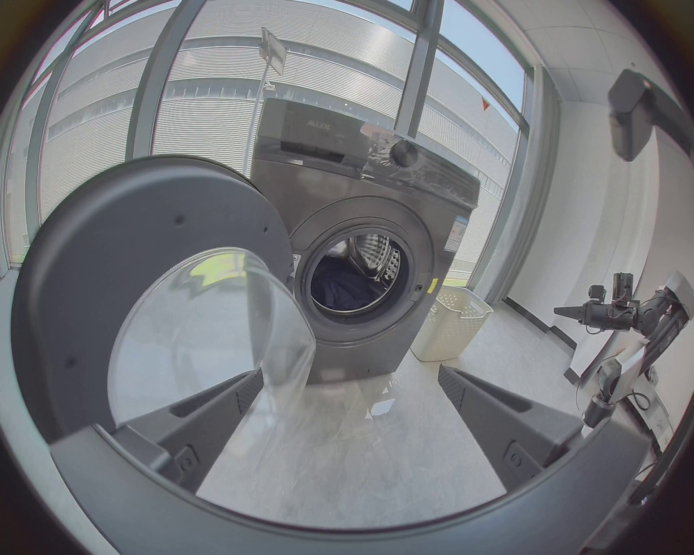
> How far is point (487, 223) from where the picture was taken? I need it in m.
1.638 m
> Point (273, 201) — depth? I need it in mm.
334 mm
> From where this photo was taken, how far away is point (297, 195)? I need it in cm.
34.1 cm
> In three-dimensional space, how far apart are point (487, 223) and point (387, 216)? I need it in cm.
188.4 cm
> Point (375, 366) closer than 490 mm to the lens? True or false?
false
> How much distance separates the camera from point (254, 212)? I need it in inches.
7.8 in
